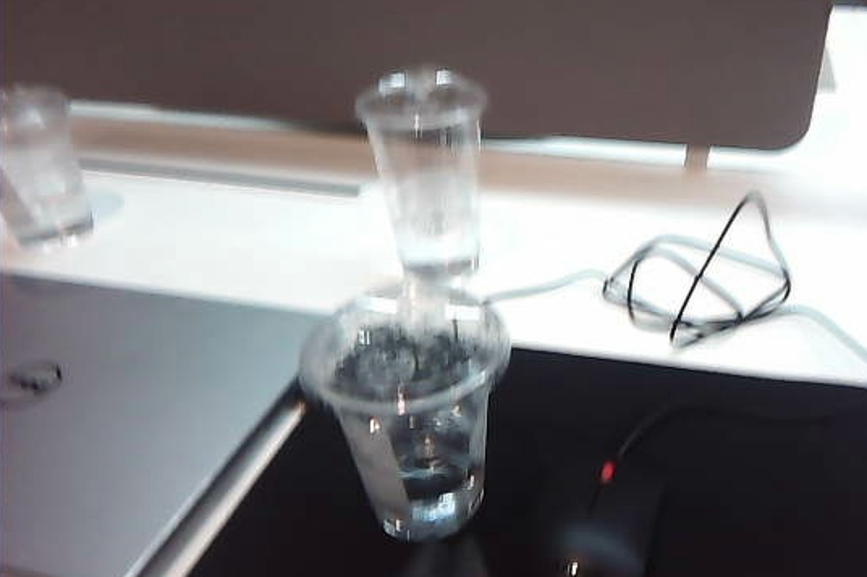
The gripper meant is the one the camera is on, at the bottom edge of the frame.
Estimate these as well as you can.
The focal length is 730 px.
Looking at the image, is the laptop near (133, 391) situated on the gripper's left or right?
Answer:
Left
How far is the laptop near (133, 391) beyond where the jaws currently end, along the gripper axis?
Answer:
28.5 cm
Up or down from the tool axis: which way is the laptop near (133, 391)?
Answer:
Down
